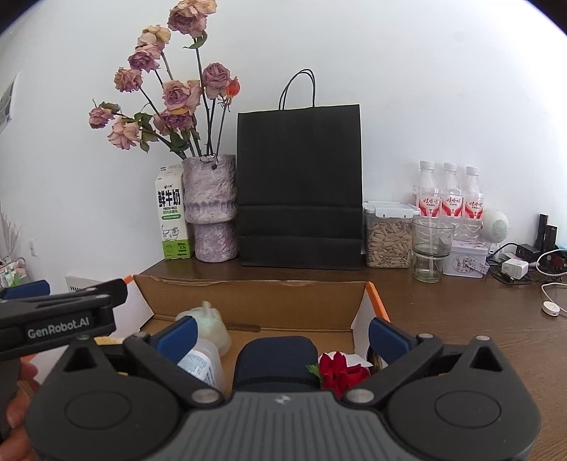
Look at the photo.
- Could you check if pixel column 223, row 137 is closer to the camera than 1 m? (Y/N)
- Y.
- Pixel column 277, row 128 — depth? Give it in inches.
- 19.5 in.
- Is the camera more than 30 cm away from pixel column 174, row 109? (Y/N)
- Y.
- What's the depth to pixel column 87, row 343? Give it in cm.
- 6.9 cm.
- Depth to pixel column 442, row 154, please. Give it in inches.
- 20.4 in.
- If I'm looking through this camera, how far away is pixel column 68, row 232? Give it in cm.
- 86.4 cm.
